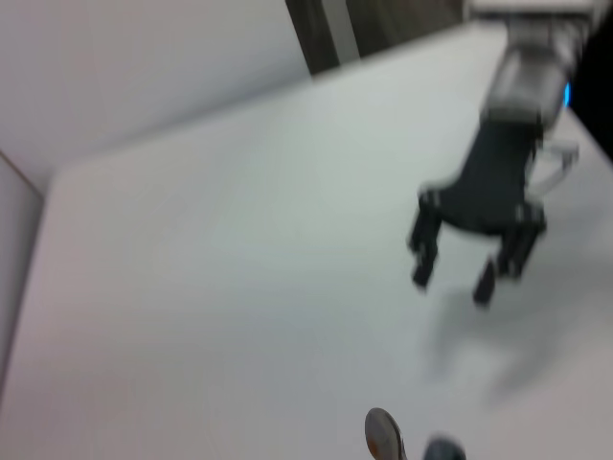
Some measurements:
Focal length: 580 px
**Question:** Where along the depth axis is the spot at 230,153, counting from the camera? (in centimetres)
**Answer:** 66.9 cm

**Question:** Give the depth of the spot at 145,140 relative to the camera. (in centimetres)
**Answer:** 73.6 cm

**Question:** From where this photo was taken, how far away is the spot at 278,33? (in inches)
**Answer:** 27.2 in

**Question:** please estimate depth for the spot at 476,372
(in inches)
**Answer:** 16.8 in

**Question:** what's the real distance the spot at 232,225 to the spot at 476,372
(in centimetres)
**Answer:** 28.2 cm

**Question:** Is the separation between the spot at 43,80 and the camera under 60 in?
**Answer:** yep

